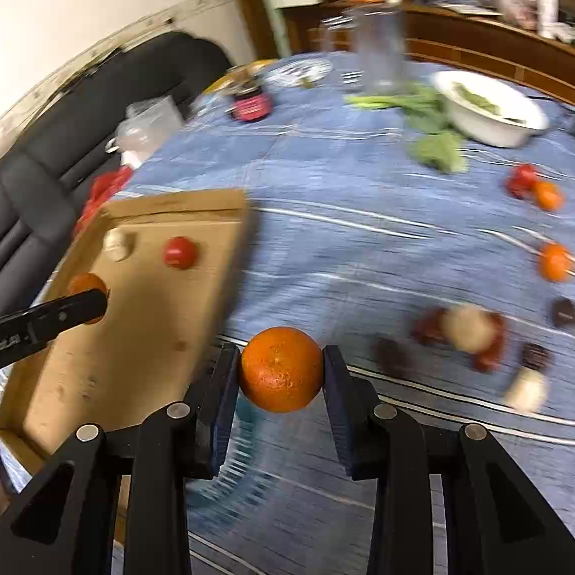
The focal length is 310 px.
Query: Does the right side of the frame lie nearer to the tomato @ (x=180, y=253) than the left side does?
Result: No
Query: If you edit the photo so the orange @ (x=280, y=361) and the tomato @ (x=180, y=253) trade places, would the tomato @ (x=180, y=253) then be on the right or left of the orange @ (x=280, y=361)?
Result: Right
Query: If a background remover erased everything farther away than the nearer of the orange @ (x=280, y=361) and the tomato @ (x=180, y=253), would the orange @ (x=280, y=361) survive?
Result: Yes
Query: If this photo were mirrored side-to-side, on which side of centre would the white bowl @ (x=480, y=125) be: right or left?
Result: Left
